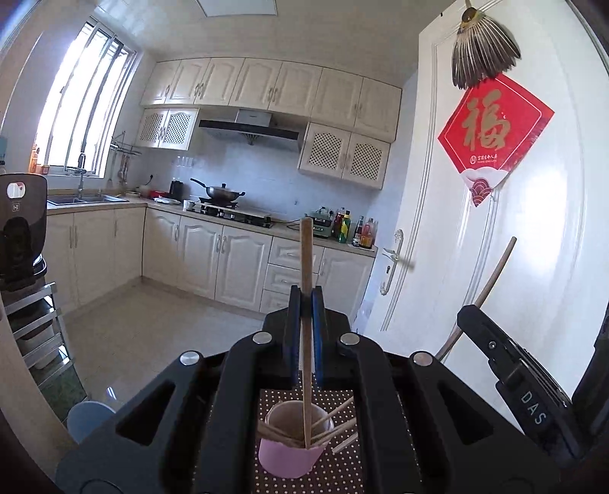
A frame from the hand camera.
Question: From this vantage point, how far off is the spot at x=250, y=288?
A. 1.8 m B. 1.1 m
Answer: A

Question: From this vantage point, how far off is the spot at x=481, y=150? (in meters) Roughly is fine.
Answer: 0.4 m.

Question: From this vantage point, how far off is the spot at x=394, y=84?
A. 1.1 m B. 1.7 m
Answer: B

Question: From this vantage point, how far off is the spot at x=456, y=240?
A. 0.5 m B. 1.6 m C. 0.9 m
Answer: A

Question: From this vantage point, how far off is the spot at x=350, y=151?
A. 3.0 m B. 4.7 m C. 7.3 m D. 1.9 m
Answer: D

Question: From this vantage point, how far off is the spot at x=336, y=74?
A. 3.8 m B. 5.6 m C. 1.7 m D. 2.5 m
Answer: C

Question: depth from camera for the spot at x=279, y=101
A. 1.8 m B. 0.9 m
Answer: A

